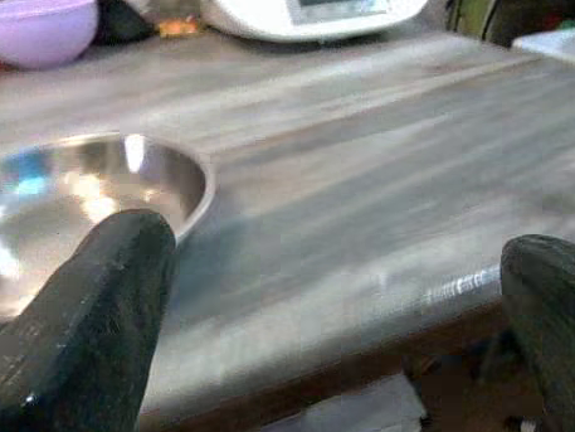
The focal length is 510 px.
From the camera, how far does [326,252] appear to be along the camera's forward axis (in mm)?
255

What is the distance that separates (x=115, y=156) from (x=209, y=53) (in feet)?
1.05

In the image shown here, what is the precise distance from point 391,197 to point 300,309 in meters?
0.10

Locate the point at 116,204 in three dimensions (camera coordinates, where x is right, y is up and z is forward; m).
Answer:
(-0.096, 0.006, 0.291)

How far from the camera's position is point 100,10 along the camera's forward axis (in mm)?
638

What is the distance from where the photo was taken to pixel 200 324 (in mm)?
221

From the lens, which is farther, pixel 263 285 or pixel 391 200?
pixel 391 200

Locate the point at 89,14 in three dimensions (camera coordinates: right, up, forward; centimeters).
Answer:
(-22.3, 22.8, 58.3)

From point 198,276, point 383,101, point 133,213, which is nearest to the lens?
point 133,213

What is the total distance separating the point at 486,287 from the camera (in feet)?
0.76

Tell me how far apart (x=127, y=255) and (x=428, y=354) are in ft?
0.62

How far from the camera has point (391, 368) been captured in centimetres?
23.1

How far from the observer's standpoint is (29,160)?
0.990 ft

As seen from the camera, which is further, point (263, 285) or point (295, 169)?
point (295, 169)

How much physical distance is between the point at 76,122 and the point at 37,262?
0.21 m

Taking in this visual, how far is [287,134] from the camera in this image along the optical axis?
0.38 m

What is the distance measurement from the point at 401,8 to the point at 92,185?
425mm

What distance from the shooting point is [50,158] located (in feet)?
1.00

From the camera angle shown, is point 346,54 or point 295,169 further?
point 346,54

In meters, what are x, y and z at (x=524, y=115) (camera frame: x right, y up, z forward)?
(0.177, 0.075, 0.375)

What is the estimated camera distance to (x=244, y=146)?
365 mm

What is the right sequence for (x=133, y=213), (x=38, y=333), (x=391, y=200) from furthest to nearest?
(x=391, y=200) → (x=133, y=213) → (x=38, y=333)

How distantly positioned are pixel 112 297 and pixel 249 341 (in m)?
0.14
